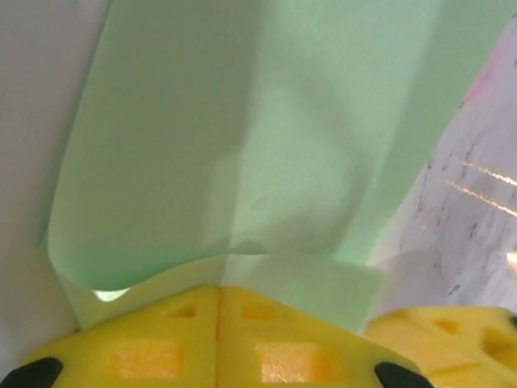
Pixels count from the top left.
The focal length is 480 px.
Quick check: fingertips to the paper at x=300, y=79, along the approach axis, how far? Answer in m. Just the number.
0.012

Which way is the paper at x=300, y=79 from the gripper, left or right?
right

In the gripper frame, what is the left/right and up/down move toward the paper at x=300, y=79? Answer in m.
right by 0.014, up by 0.044

